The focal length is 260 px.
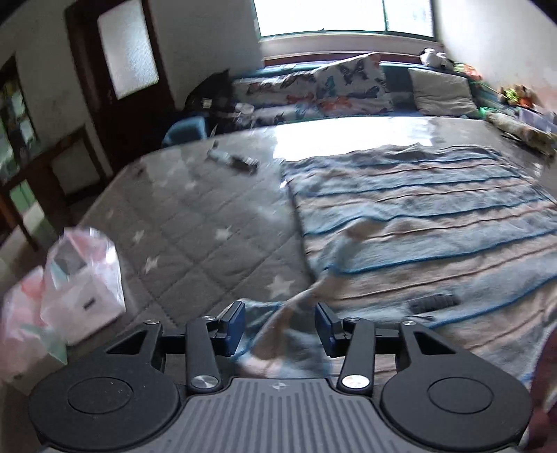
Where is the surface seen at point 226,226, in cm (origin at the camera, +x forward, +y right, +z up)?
(29.1, -6.1, 2.2)

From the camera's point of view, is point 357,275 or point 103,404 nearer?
point 103,404

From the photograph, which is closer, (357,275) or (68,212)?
(357,275)

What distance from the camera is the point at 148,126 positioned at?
6.645ft

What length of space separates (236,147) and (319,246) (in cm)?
33.3

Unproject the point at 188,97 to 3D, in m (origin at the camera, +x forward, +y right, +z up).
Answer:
(1.683, -0.710, 1.146)

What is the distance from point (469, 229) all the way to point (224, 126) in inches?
56.74

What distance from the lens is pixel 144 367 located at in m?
0.062

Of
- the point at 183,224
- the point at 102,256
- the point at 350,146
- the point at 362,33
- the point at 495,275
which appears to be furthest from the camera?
the point at 362,33

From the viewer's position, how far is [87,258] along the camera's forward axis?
209 mm

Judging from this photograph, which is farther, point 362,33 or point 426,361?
point 362,33

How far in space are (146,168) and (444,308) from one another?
0.579 meters

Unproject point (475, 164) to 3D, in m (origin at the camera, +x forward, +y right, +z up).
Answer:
(0.323, 0.323, 0.134)

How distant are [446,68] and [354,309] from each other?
2529 mm

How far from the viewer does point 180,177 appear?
421 mm

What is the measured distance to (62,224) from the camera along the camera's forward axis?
1.847 meters

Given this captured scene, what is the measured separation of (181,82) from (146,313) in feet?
6.963

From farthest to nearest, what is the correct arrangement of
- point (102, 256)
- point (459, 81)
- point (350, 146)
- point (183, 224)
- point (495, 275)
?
point (459, 81) → point (350, 146) → point (183, 224) → point (102, 256) → point (495, 275)

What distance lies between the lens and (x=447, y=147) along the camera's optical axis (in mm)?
384

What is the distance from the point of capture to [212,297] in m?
0.218

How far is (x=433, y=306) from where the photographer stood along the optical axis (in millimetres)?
167

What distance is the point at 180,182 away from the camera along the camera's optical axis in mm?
402

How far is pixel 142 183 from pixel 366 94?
1775 mm
